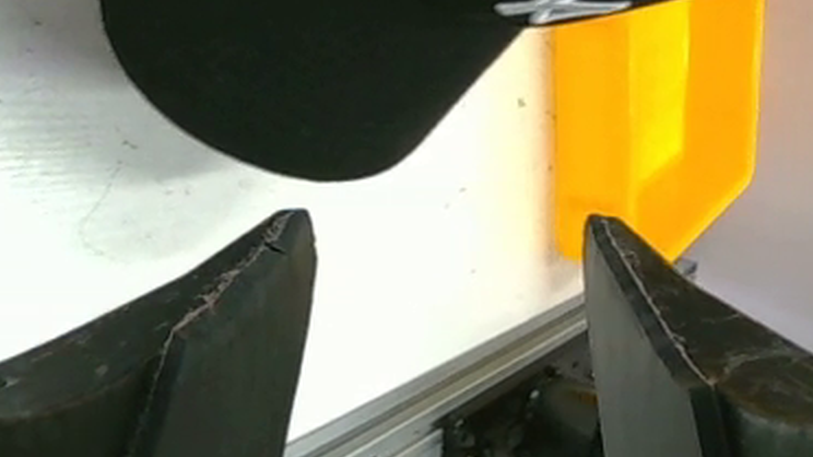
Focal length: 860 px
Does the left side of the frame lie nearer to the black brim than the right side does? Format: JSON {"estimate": "yes"}
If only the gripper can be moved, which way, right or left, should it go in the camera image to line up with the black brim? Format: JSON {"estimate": "left"}
